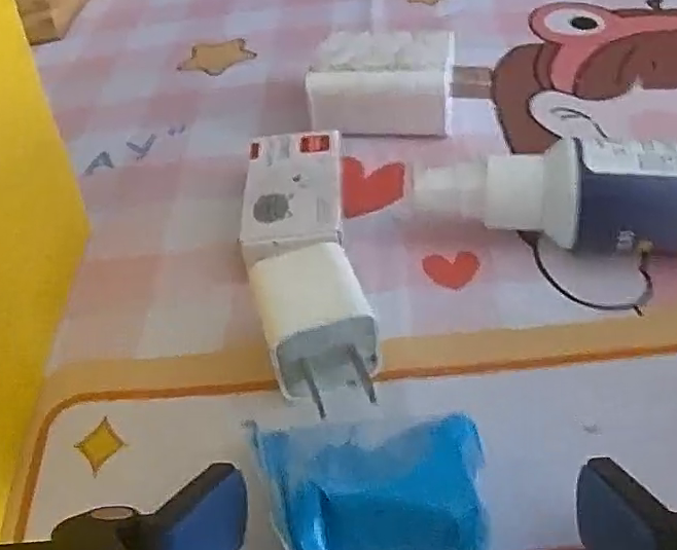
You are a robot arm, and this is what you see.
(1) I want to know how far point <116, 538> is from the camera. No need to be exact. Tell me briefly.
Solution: In this image, the depth of point <116, 538> is roughly 0.09m.
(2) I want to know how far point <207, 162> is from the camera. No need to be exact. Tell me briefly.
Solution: In this image, the depth of point <207, 162> is roughly 0.28m.
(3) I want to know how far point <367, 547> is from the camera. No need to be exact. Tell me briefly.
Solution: In this image, the depth of point <367, 547> is roughly 0.15m.
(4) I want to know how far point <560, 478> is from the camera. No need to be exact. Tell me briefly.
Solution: In this image, the depth of point <560, 478> is roughly 0.17m.
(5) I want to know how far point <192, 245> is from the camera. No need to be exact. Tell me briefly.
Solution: In this image, the depth of point <192, 245> is roughly 0.24m.
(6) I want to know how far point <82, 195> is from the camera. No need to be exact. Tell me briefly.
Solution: In this image, the depth of point <82, 195> is roughly 0.27m.
